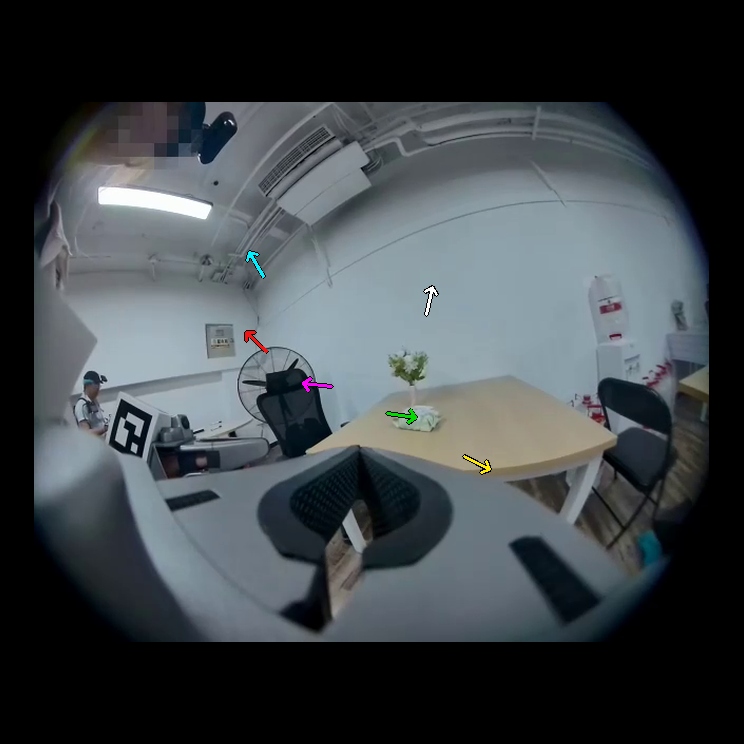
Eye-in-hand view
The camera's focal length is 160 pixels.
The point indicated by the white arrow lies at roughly 1.16 m from the camera.
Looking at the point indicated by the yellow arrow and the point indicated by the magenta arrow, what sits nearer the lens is the point indicated by the yellow arrow.
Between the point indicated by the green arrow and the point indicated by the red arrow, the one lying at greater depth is the point indicated by the red arrow.
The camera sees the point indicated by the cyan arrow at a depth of 1.67 m.
